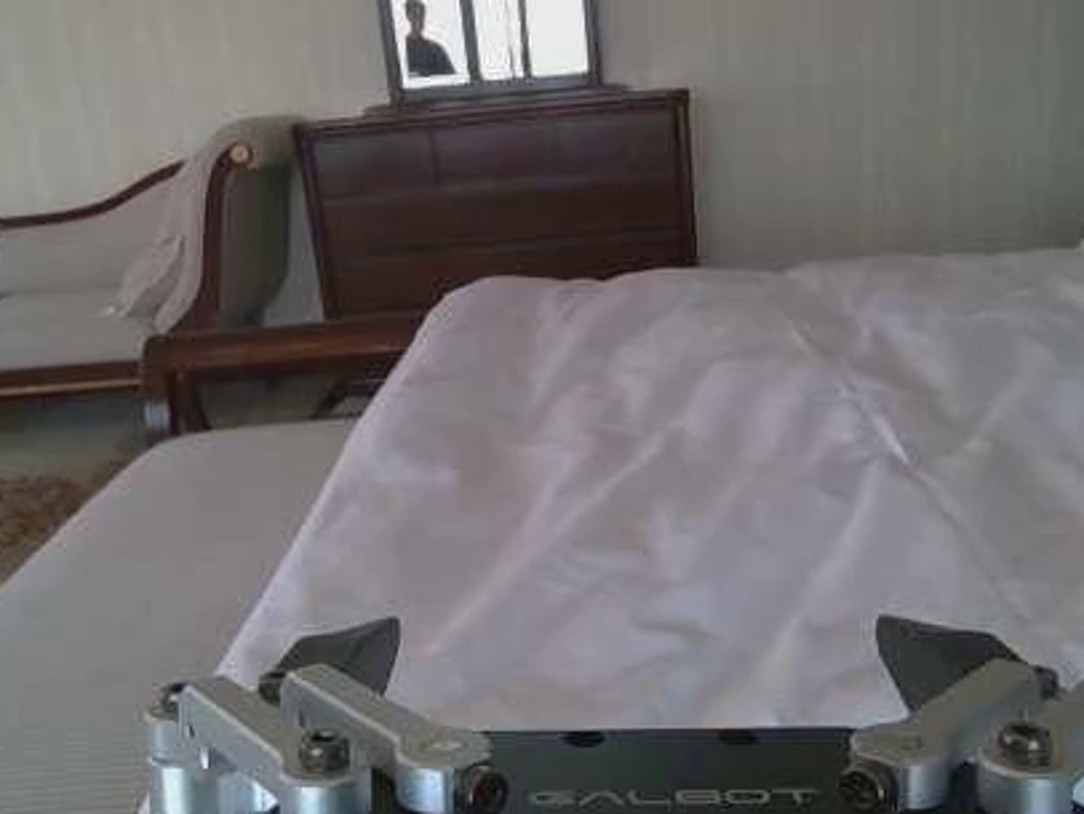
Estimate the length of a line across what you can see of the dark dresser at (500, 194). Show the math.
True size: about 114.1 cm
Edges: (310, 226), (689, 163)
Apparent size = sqrt((689 - 310)^2 + (226 - 163)^2) = 384 px
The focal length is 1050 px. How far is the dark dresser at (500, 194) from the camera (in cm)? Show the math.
Distance from the camera = focal length * true size / apparent size = 1050 * 114.1 / 384 = 312.0 cm
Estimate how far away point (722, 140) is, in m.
3.564
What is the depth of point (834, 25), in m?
3.467
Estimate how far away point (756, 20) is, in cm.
345.7
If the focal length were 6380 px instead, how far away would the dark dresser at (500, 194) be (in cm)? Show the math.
Distance from the camera = focal length * true size / apparent size = 6380 * 114.1 / 384 = 1895.7 cm
